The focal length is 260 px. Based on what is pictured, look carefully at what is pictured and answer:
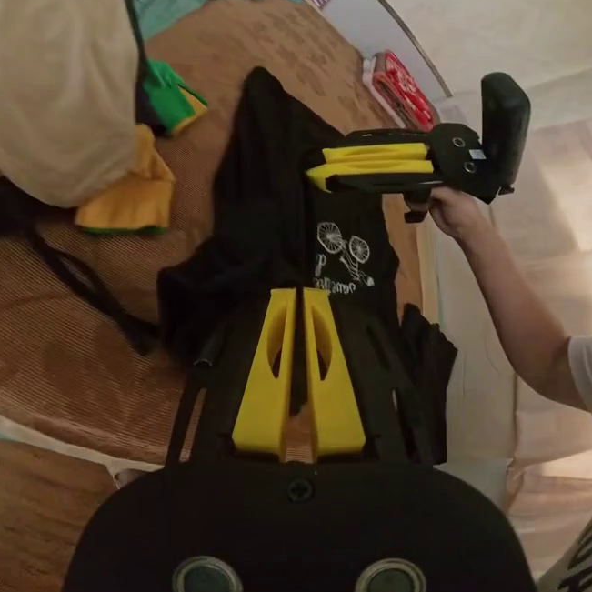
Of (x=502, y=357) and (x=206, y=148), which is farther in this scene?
(x=502, y=357)

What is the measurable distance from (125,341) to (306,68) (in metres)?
1.108

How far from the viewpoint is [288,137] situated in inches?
22.47

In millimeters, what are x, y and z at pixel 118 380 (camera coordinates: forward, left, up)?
(253, 210, -99)

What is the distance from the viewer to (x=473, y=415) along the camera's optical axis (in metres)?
0.796

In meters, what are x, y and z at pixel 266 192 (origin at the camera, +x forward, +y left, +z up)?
(0.494, 0.060, 0.209)

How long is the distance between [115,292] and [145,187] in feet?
0.518

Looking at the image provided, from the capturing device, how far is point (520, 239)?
0.879 meters

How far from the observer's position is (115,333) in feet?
0.892

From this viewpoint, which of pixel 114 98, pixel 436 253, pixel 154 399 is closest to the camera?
pixel 114 98

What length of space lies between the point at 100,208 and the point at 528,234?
4.773ft

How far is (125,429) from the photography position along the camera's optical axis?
236 mm

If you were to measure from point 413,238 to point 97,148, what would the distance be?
105.4cm

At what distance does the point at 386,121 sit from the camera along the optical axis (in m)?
1.201

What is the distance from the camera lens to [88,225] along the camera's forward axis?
0.259 metres

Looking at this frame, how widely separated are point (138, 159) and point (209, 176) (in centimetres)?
16.4

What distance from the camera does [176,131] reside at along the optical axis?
0.373 meters

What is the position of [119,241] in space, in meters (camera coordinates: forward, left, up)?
(0.302, 0.244, 0.074)

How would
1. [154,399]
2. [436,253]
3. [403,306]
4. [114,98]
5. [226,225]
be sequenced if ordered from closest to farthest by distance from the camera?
[114,98] → [154,399] → [226,225] → [403,306] → [436,253]

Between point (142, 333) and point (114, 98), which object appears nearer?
point (114, 98)

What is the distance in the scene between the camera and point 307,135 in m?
0.627

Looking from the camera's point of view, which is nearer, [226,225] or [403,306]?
[226,225]

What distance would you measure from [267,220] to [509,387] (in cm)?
103.6
